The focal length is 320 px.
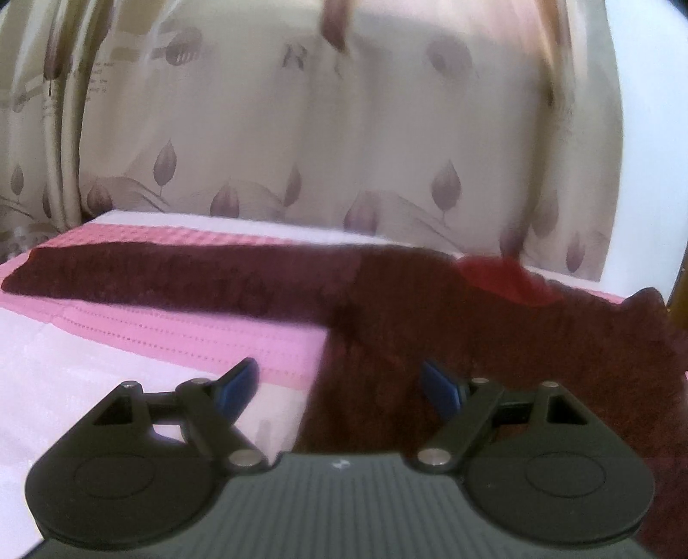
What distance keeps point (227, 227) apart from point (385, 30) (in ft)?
1.343

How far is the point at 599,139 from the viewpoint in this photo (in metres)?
0.400

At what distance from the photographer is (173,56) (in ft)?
1.265

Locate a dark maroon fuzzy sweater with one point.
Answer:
(451, 326)

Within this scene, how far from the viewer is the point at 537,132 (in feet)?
1.387

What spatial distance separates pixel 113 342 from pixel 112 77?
0.516 meters

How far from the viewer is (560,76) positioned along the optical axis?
36.2 cm

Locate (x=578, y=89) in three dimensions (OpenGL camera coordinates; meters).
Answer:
(0.409, 0.349, -0.364)

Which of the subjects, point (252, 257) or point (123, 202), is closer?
point (252, 257)

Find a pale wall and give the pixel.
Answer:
(645, 150)

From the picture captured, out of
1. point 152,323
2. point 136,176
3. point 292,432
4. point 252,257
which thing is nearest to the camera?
point 292,432

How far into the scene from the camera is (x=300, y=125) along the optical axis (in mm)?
451

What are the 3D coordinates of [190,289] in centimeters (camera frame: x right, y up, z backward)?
(-14.0, 0.1, -27.2)

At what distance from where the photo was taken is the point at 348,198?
0.504m

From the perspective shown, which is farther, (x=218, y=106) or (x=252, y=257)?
(x=218, y=106)

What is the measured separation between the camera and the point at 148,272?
27.9 centimetres

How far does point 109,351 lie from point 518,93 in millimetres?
627

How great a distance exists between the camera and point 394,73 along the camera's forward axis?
406 millimetres

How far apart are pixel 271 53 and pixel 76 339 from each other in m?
0.469
